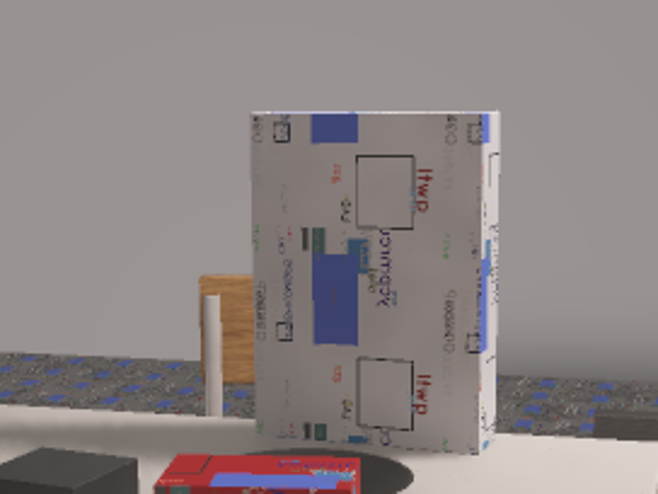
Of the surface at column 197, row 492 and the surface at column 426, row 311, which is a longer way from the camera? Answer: The surface at column 426, row 311 sits farther back.
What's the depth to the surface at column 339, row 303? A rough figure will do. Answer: Roughly 4 feet.
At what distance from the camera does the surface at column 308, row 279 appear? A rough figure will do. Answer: Its depth is about 4 feet.
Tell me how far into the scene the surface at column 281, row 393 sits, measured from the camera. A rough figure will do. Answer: Estimated at 4 feet.
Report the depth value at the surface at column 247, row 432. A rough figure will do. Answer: The camera is 4 feet from the surface at column 247, row 432.
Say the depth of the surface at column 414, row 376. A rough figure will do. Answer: I'd estimate 4 feet.
